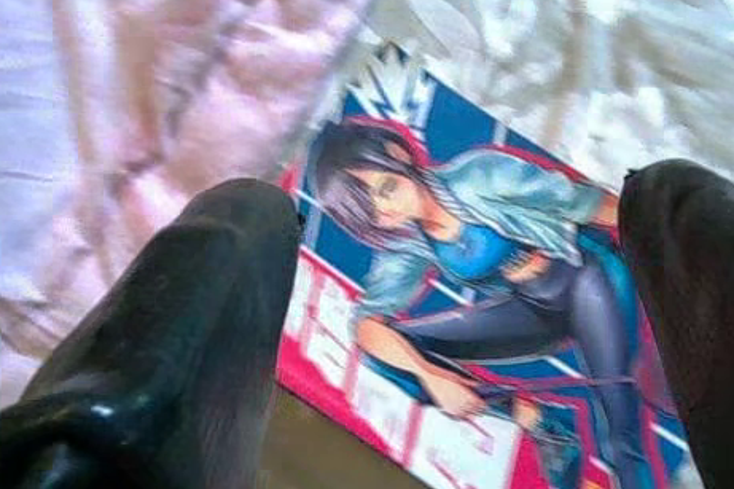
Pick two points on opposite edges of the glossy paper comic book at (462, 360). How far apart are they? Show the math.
True size ≈ 14.8 cm
Endpoints: (395, 460), (584, 179)
Apparent size = √((584 - 395)² + (460 - 179)²) = 339 px
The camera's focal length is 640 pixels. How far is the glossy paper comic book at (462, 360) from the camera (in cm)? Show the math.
Distance from the camera = focal length × true size / apparent size = 640 × 14.8 / 339 = 27.9 cm
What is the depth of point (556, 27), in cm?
30.9
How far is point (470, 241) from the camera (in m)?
0.28
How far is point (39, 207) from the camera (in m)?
0.25
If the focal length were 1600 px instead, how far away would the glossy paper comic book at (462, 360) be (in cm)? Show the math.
Distance from the camera = focal length × true size / apparent size = 1600 × 14.8 / 339 = 69.9 cm
